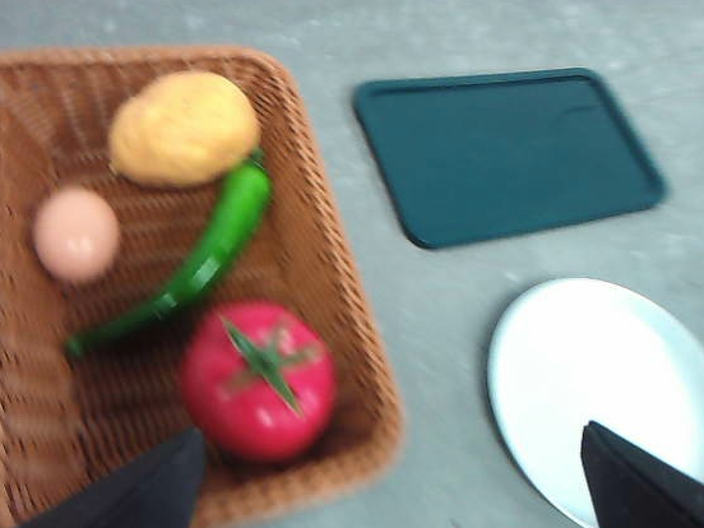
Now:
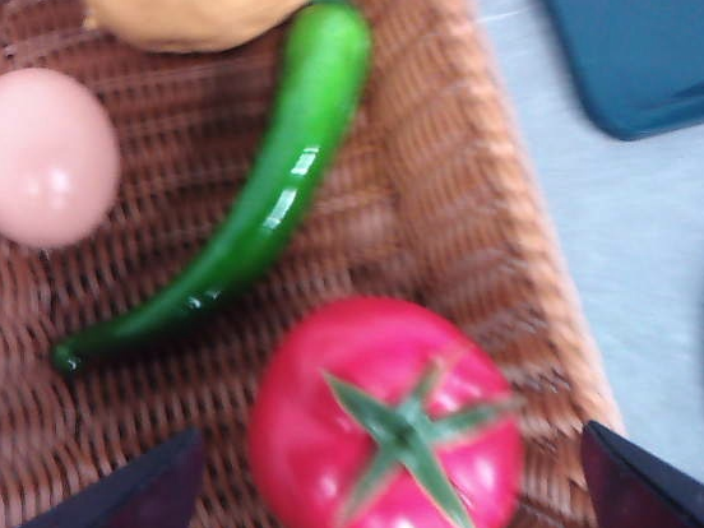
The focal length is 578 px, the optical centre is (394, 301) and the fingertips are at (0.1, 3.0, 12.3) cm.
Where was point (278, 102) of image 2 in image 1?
[213, 213]
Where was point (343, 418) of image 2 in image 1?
[232, 348]
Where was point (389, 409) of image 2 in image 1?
[257, 346]
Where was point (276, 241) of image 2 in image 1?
[206, 285]
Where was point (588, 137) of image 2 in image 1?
[407, 247]
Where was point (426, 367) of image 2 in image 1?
[278, 330]
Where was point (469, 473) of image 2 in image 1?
[301, 388]
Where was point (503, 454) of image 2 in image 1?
[320, 381]
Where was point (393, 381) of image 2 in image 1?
[260, 335]
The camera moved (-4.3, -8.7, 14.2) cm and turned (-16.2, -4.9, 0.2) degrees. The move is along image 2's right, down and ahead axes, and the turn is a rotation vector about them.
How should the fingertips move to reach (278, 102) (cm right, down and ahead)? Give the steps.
Same point in image 1: (213, 213)
Lens distortion: small
With the camera's turn undone = (213, 213) rotated by (16.2, 4.9, -0.2) degrees = (252, 38)
Shift in y = 38 - 102 = -64 px
Pixels from centre = 38 - 301 = -263 px
Depth = (focal length * move down - pixels from centre * move ahead) / shift = (578 * (-8.7) - (-263) * 14.2) / (-64) = (-5028.6 - (-3734.6)) / (-64) = -1294 / (-64) = 20.2 cm
Right of the camera = (x - centre x) * depth / focal length = (278 - 394) * 20.2 / 578 = -4.1 cm
Down from the camera = (y - centre y) * depth / focal length = (102 - 301) * 20.2 / 578 = -7.0 cm
Offset = (right, down, depth) - fingertips = (-4.1, -7.0, 20.2) - (0.1, 3.0, 12.3) = (-4.2, -10.0, 7.9) cm
Between the fingers? no
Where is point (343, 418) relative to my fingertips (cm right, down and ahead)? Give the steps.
Same point in image 1: (232, 348)
Lens distortion: small
With the camera's turn undone = (232, 348) rotated by (16.2, 4.9, -0.2) degrees = (282, 184)
Shift in y = 184 - 418 = -234 px
Pixels from centre = 184 - 301 = -117 px
Depth = (focal length * move down - pixels from centre * move ahead) / shift = (578 * (-8.7) - (-117) * 14.2) / (-234) = (-5028.6 - (-1661.4)) / (-234) = -3367.2 / (-234) = 14.4 cm
Right of the camera = (x - centre x) * depth / focal length = (343 - 394) * 14.4 / 578 = -1.3 cm
Down from the camera = (y - centre y) * depth / focal length = (418 - 301) * 14.4 / 578 = 2.9 cm
Offset = (right, down, depth) - fingertips = (-1.3, 2.9, 14.4) - (0.1, 3.0, 12.3) = (-1.4, -0.1, 2.1) cm
Between the fingers? no
